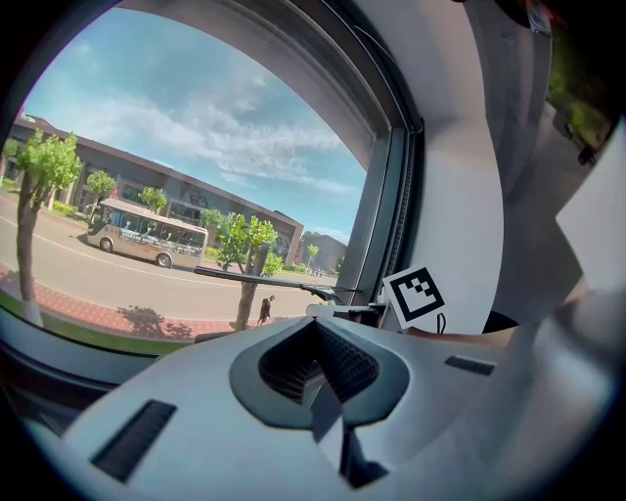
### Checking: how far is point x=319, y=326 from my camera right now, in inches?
about 3.7 inches

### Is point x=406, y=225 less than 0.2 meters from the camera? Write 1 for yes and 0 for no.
0

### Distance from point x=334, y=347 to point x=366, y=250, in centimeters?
about 39.6 centimeters

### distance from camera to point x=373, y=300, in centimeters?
about 39.0 centimeters

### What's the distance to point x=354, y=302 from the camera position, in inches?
about 16.6 inches

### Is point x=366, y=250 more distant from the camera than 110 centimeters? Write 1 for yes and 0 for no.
0

